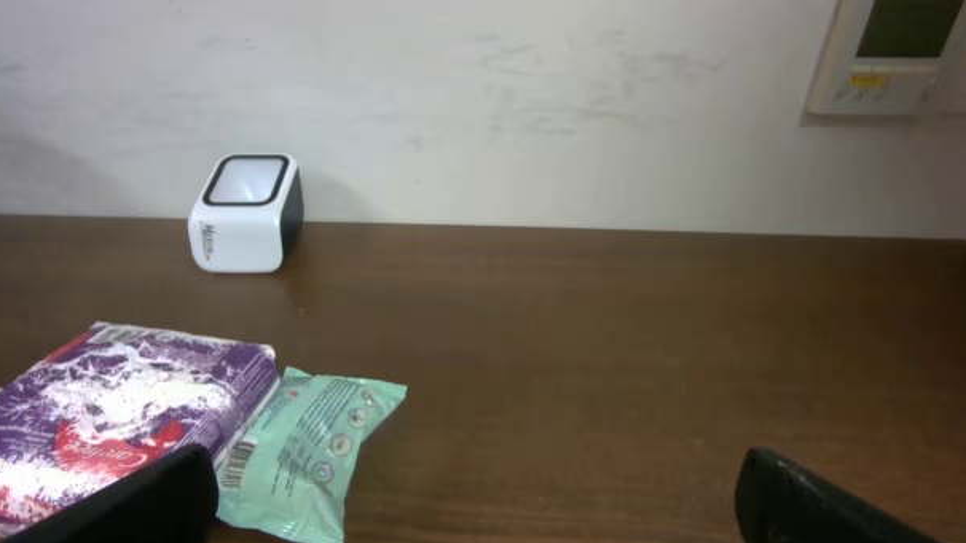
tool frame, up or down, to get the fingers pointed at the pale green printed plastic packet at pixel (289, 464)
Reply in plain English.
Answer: In the tool frame, the vertical direction toward the pale green printed plastic packet at pixel (289, 464) is down.
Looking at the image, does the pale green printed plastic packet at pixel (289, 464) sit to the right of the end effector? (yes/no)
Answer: no
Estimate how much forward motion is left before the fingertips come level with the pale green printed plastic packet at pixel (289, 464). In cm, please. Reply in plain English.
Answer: The along-axis distance from the fingertips to the pale green printed plastic packet at pixel (289, 464) works out to 12.6 centimeters.
